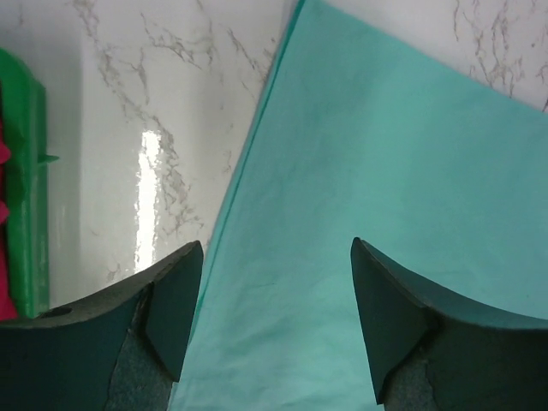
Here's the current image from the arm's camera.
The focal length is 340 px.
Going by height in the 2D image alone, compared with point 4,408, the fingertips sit higher.
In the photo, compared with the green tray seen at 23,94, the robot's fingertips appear lower.
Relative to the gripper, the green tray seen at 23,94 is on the left.
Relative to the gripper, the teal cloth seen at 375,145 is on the right.
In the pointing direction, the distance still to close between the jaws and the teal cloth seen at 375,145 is 14.3 cm.
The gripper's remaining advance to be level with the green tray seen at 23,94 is 7.8 cm.
